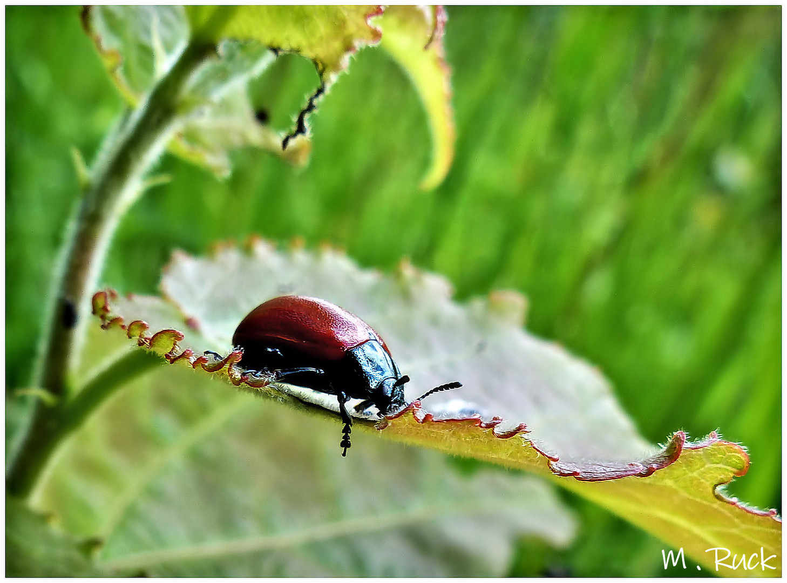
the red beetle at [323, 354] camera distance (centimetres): 5
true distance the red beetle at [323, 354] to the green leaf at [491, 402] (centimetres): 1
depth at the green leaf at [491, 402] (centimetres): 5
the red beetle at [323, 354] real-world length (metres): 0.01
